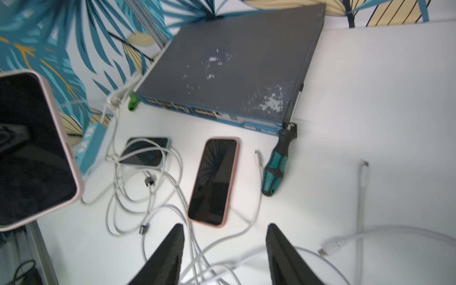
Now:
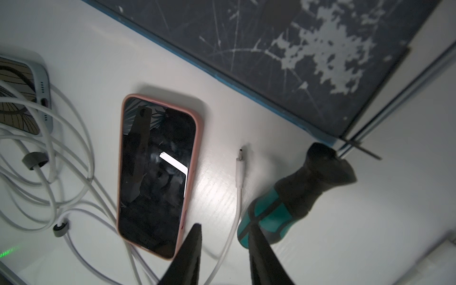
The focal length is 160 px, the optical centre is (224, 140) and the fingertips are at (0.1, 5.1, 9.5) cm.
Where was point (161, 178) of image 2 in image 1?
[218, 171]
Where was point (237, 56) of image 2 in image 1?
[250, 110]
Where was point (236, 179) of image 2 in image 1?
[256, 162]
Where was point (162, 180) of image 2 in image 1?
[219, 172]
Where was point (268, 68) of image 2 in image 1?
[259, 111]
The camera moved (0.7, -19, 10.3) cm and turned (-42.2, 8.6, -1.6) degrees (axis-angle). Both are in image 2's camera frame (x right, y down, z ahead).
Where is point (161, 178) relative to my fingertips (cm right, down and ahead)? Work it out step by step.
Match in image 1: (218, 171)
Lens distortion: small
With the camera's turn undone = (218, 171) rotated by (42.2, -8.6, 1.6) degrees = (191, 41)
Shift in y = 41 - 178 = -137 px
Pixels from centre = 41 - 140 = -99 px
Depth = (focal length · move down - pixels from centre · move ahead) / shift = (160 · (-19) - (-99) · 10.3) / (-137) = (-3040 - (-1019.7)) / (-137) = -2020.3 / (-137) = 14.7 cm
Right of the camera ≈ -5.8 cm
Down from the camera ≈ 3.3 cm
From the fingertips = (right, down, depth) - fingertips = (-5.8, 3.3, 14.7) - (0.1, 5.1, 9.5) = (-5.9, -1.8, 5.2) cm
Between the fingers? no
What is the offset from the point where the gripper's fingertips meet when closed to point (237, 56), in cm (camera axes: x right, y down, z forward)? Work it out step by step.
Match in image 1: (250, 110)
Lens distortion: small
With the camera's turn undone = (250, 110) rotated by (42.2, -8.6, 1.6) degrees = (236, -67)
Shift in y = -67 - 56 = -123 px
Pixels from centre = -67 - 140 = -207 px
Depth = (focal length · move down - pixels from centre · move ahead) / shift = (160 · (-19) - (-207) · 10.3) / (-123) = (-3040 - (-2132.1)) / (-123) = -907.9 / (-123) = 7.4 cm
Right of the camera ≈ 0.6 cm
Down from the camera ≈ -3.6 cm
From the fingertips = (right, down, depth) - fingertips = (0.6, -3.6, 7.4) - (0.1, 5.1, 9.5) = (0.5, -8.7, -2.1) cm
Between the fingers? no
